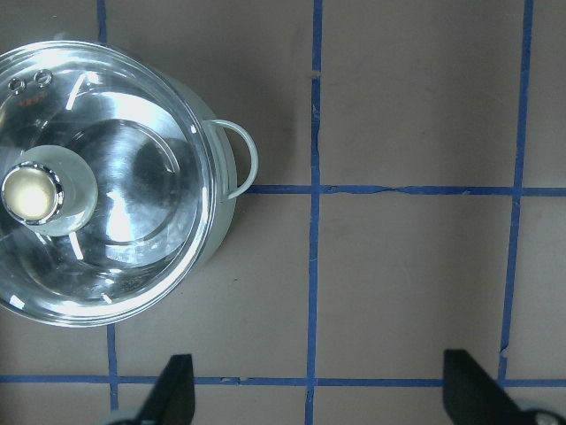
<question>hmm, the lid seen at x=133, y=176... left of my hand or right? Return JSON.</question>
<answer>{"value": "left"}</answer>
